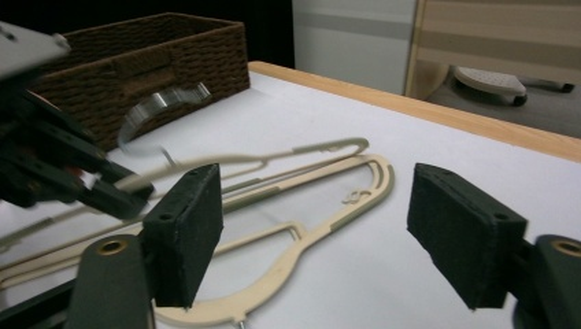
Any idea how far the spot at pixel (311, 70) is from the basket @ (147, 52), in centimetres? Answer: Roughly 149.7 cm
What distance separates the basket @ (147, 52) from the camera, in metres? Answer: Roughly 0.418 m
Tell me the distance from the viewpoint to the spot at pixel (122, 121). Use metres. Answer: Roughly 0.429 m
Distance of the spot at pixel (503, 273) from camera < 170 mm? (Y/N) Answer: Y
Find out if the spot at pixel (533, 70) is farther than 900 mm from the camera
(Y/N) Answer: Y
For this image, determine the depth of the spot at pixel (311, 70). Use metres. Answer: Roughly 1.818 m
